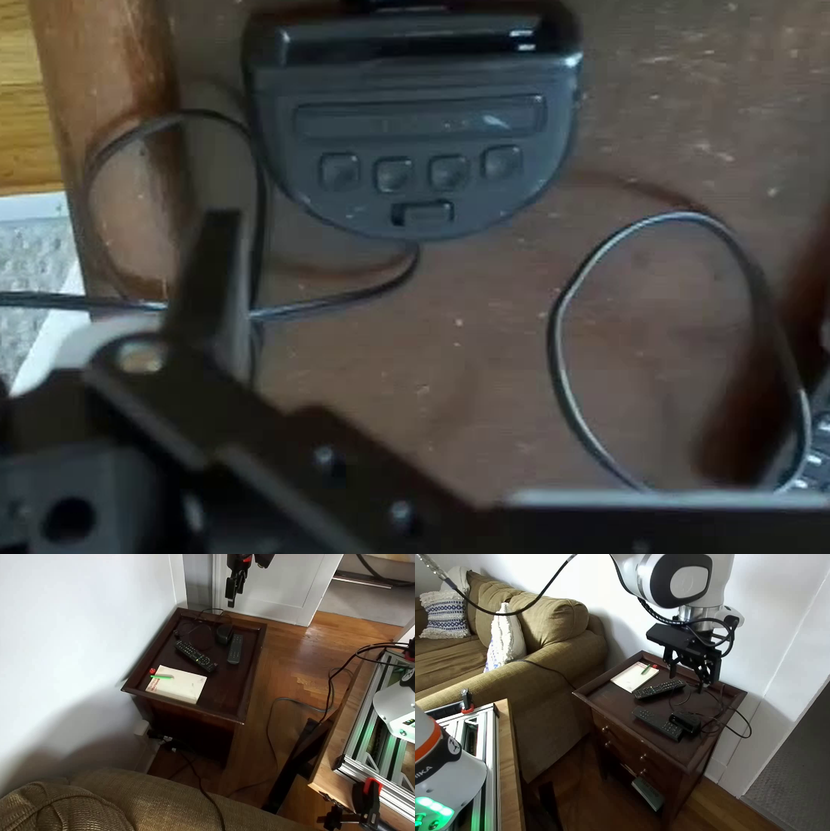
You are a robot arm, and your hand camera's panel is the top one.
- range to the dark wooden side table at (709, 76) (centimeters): 34.3
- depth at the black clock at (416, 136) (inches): 12.1
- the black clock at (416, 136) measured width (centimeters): 9.0
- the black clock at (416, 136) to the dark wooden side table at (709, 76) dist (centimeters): 10.4
